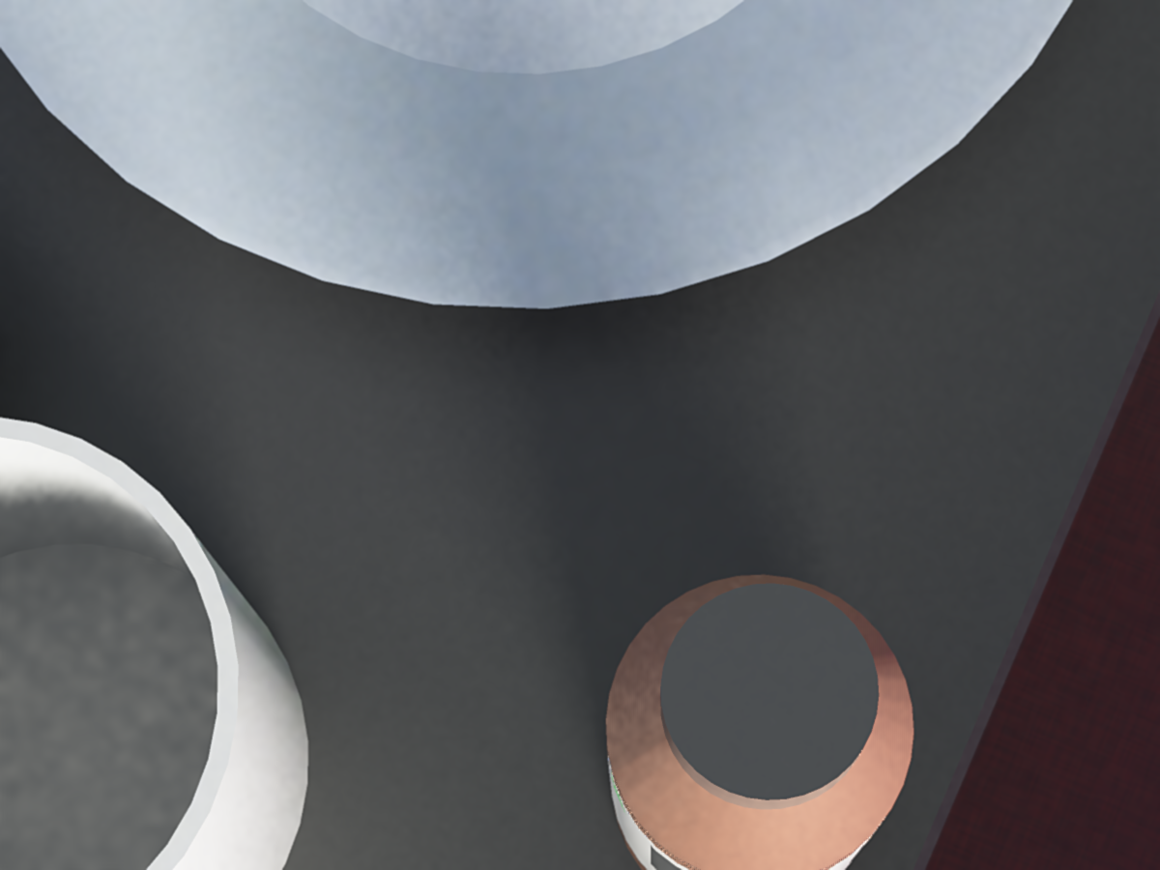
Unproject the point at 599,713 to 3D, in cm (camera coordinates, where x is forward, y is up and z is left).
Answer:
(53.4, -5.0, -0.4)

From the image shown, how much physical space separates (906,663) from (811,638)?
0.420ft

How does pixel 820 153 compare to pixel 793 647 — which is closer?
pixel 793 647

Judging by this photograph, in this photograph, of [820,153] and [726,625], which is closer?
[726,625]

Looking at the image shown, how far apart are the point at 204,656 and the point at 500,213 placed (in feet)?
0.315

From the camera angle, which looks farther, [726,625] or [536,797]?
[536,797]

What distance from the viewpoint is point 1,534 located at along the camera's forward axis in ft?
1.716

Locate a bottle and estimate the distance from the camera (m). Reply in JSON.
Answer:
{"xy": [756, 730], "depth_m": 0.408}

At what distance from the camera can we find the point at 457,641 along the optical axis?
21.17 inches

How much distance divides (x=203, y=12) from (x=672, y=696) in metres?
0.204

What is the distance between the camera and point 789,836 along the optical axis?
0.430 metres

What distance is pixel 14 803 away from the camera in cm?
52.9

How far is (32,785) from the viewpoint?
1.738ft

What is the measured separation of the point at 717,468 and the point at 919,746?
62 mm

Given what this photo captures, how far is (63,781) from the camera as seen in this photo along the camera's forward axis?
1.738 ft

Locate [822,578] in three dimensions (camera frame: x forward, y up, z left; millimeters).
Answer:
(539, -26, -44)

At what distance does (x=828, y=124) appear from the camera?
1.780ft

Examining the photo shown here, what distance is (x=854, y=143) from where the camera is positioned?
54.0 centimetres
